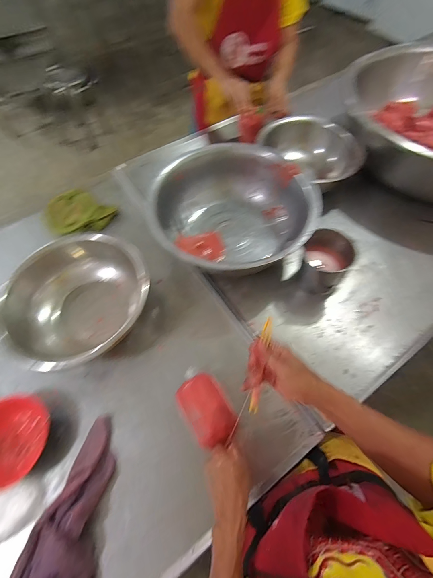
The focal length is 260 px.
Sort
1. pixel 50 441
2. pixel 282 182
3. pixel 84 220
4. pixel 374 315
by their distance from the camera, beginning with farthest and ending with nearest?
pixel 84 220, pixel 282 182, pixel 374 315, pixel 50 441

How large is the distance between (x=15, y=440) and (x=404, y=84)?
158.5cm

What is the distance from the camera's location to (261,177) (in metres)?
0.787

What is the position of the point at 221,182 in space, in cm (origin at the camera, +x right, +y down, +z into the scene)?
(1.8, -32.7, 79.9)

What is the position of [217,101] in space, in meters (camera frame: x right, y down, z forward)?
(0.006, -0.810, 1.115)

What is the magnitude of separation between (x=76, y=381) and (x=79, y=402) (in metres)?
0.049

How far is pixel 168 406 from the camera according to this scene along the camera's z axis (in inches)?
24.92

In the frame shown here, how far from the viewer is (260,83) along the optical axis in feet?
3.594

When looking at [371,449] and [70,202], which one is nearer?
[371,449]

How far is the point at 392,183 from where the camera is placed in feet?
2.865

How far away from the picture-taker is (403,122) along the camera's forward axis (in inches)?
36.84

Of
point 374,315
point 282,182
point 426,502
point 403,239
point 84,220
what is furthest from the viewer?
point 403,239

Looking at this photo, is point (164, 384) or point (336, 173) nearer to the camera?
point (164, 384)

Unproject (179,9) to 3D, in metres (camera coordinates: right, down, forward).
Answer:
(-0.124, -0.941, 0.862)

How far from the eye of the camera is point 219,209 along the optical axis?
2.770 feet

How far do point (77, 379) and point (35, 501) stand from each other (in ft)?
0.759

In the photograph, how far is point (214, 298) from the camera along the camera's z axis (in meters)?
0.729

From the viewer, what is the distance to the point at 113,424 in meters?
0.611

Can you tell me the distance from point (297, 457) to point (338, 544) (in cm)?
27.9

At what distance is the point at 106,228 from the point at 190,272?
0.350 m

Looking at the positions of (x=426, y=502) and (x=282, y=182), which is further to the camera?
(x=282, y=182)

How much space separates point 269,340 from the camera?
17.34 inches

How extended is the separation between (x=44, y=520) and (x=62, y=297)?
0.471 m
